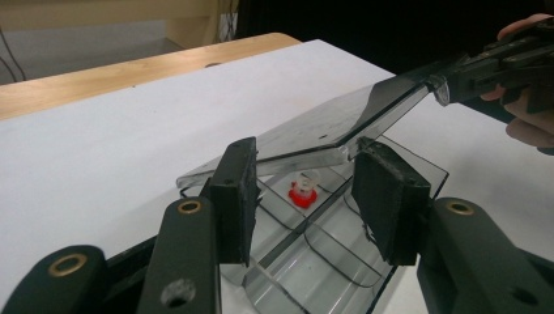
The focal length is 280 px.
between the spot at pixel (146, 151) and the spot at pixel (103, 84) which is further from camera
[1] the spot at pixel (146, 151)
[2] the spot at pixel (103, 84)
[2] the spot at pixel (103, 84)

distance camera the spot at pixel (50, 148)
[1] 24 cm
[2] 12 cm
[1] 24 cm

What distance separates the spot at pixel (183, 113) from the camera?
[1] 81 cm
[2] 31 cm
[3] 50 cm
[2] 31 cm

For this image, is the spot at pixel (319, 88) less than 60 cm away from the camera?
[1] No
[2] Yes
[2] Yes

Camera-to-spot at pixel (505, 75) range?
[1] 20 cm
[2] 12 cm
[1] 20 cm

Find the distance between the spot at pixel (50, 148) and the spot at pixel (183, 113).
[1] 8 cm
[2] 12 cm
[2] 12 cm

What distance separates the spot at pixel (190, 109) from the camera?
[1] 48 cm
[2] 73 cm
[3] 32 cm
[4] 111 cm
[3] 32 cm

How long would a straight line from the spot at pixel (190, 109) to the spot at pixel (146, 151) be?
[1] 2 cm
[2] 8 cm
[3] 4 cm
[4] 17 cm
[2] 8 cm

